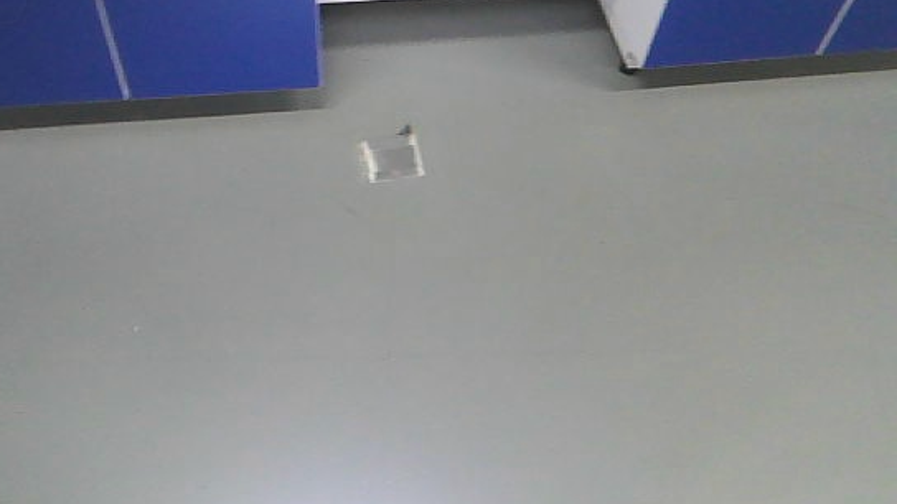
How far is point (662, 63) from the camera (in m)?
1.736
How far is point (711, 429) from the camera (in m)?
1.310
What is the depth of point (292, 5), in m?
1.518
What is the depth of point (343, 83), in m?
1.802
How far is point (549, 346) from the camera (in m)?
1.398
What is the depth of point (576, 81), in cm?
184.7
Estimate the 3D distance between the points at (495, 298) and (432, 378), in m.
0.196
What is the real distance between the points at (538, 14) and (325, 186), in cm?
73.1
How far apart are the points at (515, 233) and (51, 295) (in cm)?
87.4
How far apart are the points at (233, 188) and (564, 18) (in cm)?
91.4
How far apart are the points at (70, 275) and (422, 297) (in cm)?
65.7
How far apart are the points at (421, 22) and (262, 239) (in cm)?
72.1
